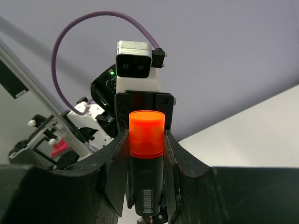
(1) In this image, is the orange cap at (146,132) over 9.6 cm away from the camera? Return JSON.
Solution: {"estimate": true}
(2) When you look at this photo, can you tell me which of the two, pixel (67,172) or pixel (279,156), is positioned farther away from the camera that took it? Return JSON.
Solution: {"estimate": "pixel (279,156)"}
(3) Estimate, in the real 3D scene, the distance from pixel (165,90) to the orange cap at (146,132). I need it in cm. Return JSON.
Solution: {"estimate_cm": 67.8}
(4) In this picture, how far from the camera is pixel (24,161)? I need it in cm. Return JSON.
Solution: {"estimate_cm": 234.5}
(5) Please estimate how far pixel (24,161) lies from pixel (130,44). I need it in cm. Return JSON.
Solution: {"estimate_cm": 278.9}
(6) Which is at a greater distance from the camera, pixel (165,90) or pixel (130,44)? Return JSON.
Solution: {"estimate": "pixel (165,90)"}
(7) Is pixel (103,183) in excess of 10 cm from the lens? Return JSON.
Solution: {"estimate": false}
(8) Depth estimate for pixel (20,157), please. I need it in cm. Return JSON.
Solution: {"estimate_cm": 231.5}
